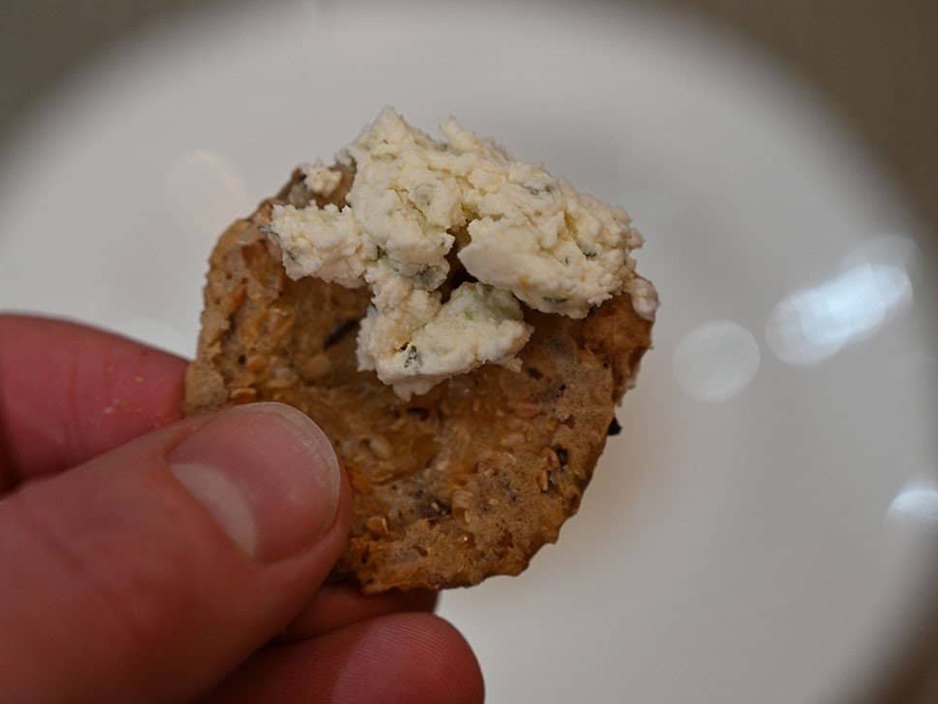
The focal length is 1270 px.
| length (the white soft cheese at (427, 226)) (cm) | 3.7 |
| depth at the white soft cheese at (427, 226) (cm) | 12.3 |
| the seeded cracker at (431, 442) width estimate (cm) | 4.4 |
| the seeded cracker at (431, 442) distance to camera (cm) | 13.6 |
